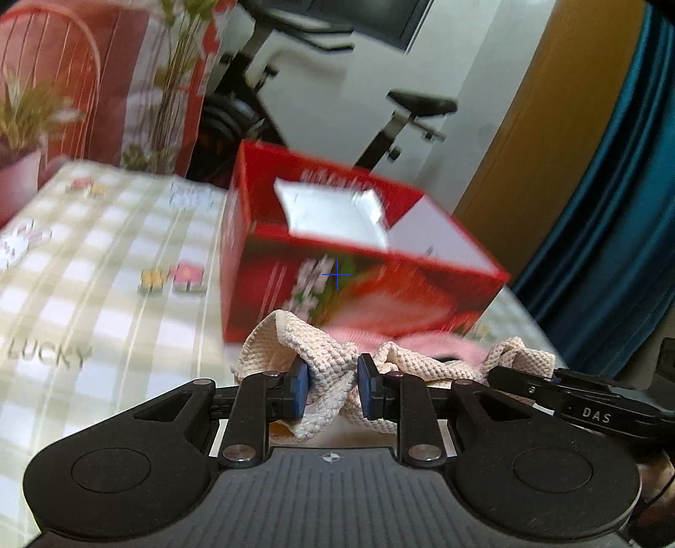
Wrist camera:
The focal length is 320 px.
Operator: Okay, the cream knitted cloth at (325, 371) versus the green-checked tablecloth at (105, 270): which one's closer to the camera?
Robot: Going with the cream knitted cloth.
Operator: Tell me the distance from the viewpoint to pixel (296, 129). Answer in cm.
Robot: Depth: 125.5 centimetres.
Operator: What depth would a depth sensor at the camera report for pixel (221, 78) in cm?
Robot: Maybe 89.5 centimetres.
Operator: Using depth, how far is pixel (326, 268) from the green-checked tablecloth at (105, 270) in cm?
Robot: Roughly 24.8 centimetres.
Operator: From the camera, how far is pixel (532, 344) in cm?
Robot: It's about 48.8 centimetres away.
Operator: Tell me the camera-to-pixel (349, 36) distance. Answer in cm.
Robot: Roughly 101.0 centimetres from the viewpoint.
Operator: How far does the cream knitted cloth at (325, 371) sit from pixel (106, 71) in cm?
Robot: About 67.1 centimetres.
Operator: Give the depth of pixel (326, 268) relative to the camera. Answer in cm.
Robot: Its depth is about 24.9 centimetres.
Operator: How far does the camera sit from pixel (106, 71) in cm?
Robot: Estimated at 37.4 centimetres.
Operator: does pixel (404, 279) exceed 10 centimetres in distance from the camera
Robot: yes
